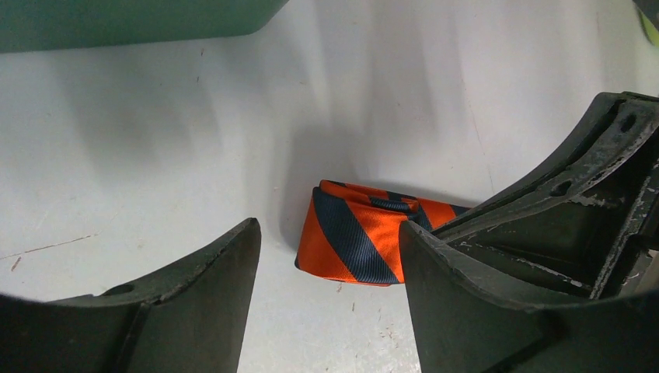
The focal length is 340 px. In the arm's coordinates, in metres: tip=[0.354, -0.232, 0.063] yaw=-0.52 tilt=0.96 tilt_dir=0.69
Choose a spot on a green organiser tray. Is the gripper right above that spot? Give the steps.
Green organiser tray: at (44, 25)
Going straight down, the gripper lands at: (285, 216)
Error right in the image ≈ -0.102 m
Error up in the image ≈ 0.076 m
Image right, in the arm's axes = (cos(yaw), sin(yaw)) = (cos(-0.52), sin(-0.52)) = (0.868, -0.497)
Image up, in the arm's axes = (-sin(yaw), cos(yaw)) = (0.497, 0.868)
Move = error right × image right + error up × image up = -0.102 × (0.868, -0.497) + 0.076 × (0.497, 0.868) = (-0.051, 0.117) m
New position = tip + move = (0.354, -0.232) + (-0.051, 0.117) = (0.303, -0.115) m
Distance to move = √((-0.051)² + 0.117²) = 0.128 m
Lined up (within 0.02 m)? 0.128 ≥ 0.02, so no
